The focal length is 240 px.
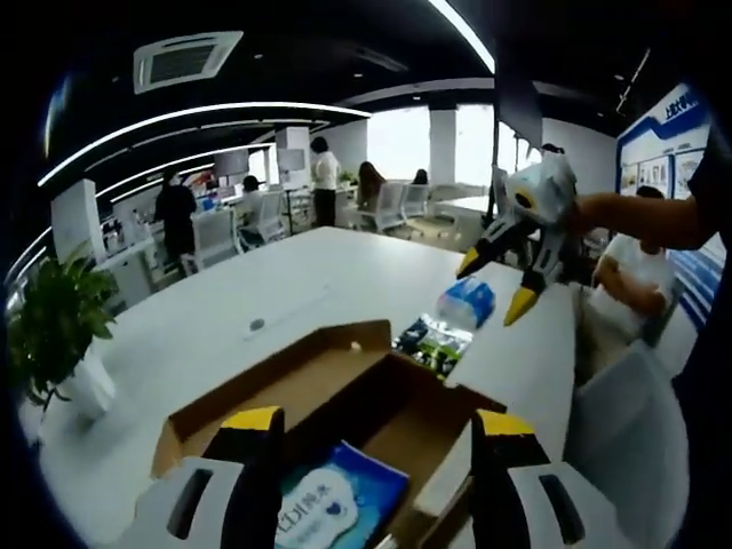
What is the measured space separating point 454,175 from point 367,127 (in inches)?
91.14

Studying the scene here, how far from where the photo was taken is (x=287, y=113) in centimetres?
389.1

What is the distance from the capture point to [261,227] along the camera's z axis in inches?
92.33

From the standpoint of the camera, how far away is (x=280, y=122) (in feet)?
13.947

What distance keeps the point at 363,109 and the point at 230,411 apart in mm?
5908

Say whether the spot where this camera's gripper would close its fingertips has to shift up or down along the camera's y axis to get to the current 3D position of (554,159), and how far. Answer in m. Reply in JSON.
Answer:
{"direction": "up", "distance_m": 0.197}

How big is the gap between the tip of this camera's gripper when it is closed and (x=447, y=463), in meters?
0.137

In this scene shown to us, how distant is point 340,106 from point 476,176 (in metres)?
3.133

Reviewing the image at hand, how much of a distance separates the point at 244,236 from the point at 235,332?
2.348m

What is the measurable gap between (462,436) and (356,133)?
5957 millimetres

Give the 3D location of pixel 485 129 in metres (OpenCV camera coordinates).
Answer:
(1.900, -3.012, 3.200)

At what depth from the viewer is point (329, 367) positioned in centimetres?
31.5

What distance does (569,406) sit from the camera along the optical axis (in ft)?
0.892

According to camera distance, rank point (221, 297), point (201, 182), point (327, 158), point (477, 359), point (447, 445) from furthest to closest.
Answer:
point (201, 182) → point (327, 158) → point (221, 297) → point (477, 359) → point (447, 445)

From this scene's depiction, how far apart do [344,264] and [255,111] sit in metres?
5.206

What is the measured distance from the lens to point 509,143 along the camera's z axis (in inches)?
110.43

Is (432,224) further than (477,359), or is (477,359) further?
(432,224)

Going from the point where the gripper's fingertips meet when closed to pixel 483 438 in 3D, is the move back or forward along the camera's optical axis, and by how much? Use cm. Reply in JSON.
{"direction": "back", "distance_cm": 4.6}

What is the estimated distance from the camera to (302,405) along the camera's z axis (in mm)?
233

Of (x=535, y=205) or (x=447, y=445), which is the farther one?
(x=447, y=445)

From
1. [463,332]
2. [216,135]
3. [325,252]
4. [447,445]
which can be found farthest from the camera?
[216,135]

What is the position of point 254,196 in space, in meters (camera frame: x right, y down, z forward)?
(-1.369, -1.141, 2.243)

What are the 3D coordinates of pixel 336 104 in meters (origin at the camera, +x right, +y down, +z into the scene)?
(-0.845, -3.954, 3.675)

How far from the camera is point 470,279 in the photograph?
1.746 feet

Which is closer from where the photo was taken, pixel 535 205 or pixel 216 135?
pixel 535 205

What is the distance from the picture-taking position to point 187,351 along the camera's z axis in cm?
39.9

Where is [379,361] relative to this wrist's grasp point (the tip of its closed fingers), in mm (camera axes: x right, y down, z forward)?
(3, 23, 153)
